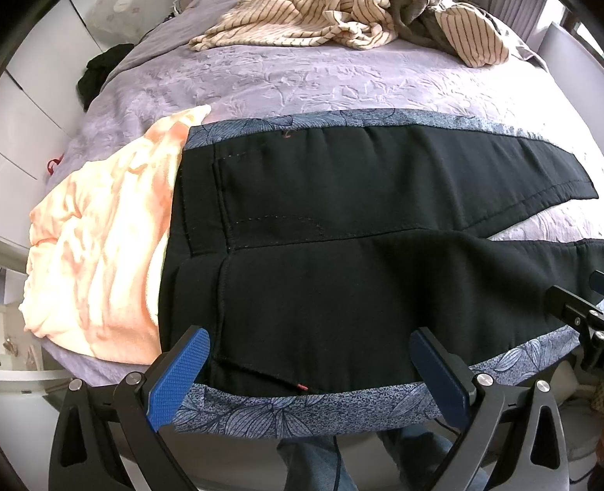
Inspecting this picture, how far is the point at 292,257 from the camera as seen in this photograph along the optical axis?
216mm

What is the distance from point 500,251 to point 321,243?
187mm

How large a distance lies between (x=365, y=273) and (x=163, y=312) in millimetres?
195

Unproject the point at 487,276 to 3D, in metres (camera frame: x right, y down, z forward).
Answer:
(0.181, 0.027, 0.181)

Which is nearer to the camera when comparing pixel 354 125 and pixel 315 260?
pixel 315 260

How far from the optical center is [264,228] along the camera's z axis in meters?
0.228

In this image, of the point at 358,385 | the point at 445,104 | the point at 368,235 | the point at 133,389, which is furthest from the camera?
the point at 445,104

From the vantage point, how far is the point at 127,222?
0.246m

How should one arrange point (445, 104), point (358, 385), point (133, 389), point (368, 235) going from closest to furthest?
point (133, 389)
point (358, 385)
point (368, 235)
point (445, 104)

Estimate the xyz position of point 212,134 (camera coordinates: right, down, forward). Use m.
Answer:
(-0.115, -0.142, 0.268)

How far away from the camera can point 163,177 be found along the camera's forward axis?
25.7cm

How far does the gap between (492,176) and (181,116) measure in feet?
1.517

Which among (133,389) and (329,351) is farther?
(329,351)

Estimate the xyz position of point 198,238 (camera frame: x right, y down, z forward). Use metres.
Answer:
(-0.105, -0.008, 0.228)

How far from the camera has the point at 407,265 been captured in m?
0.204

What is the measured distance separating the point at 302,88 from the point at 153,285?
334 millimetres

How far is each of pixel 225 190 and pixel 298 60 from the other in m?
0.304

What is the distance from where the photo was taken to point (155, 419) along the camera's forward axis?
0.052 m

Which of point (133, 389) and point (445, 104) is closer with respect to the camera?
point (133, 389)

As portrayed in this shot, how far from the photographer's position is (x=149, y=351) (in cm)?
19.7

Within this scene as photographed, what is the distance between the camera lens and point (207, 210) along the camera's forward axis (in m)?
0.235

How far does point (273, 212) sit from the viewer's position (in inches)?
9.14

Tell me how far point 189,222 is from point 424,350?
0.236 m
